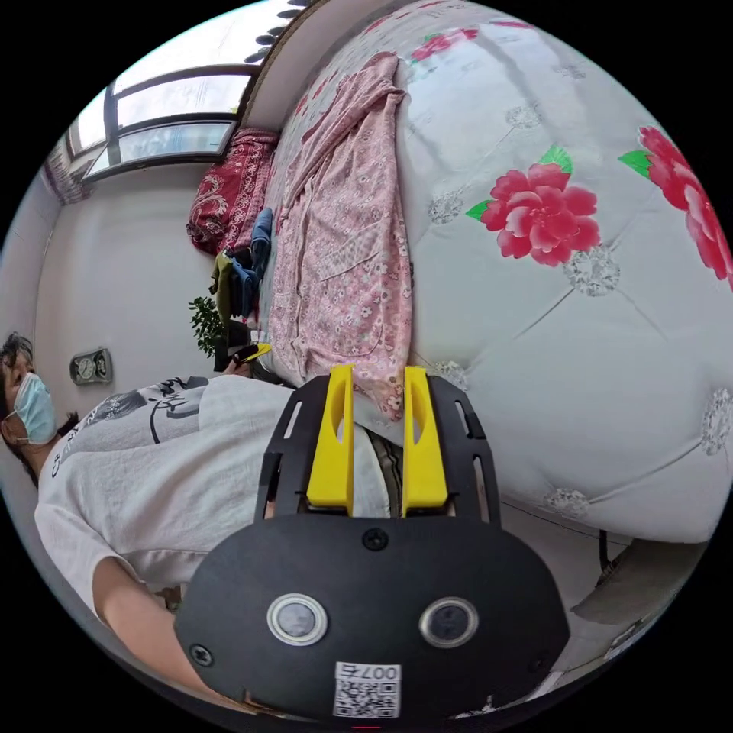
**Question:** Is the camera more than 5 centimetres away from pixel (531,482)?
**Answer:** yes

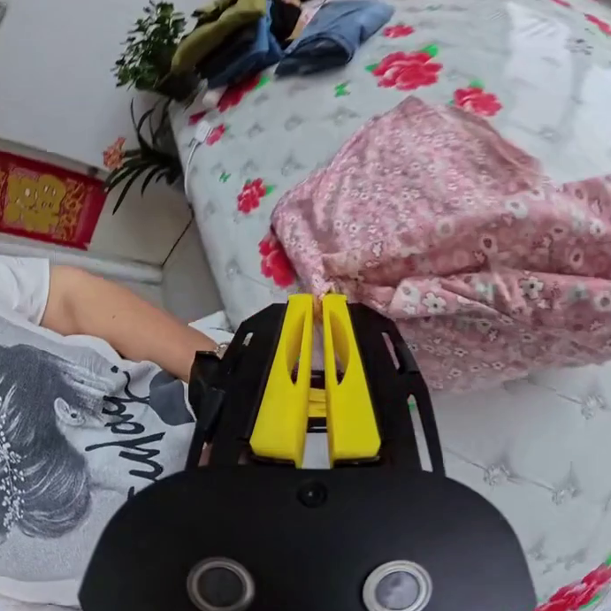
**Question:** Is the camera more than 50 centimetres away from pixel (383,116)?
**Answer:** no

